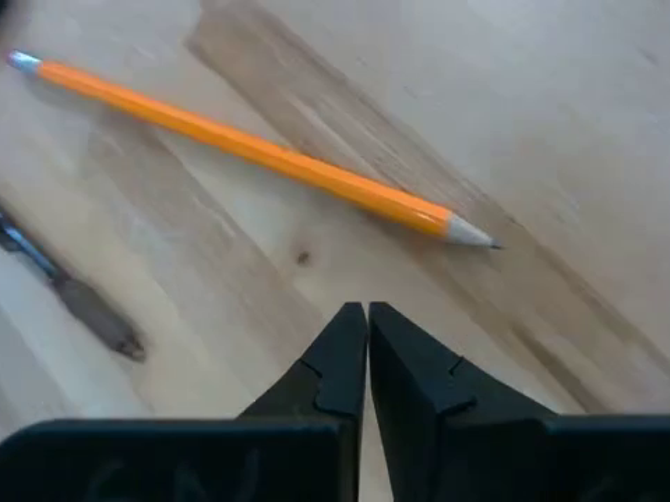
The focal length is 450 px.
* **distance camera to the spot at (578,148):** 10 cm
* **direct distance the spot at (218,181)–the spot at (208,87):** 3 cm
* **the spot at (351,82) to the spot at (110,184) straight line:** 10 cm
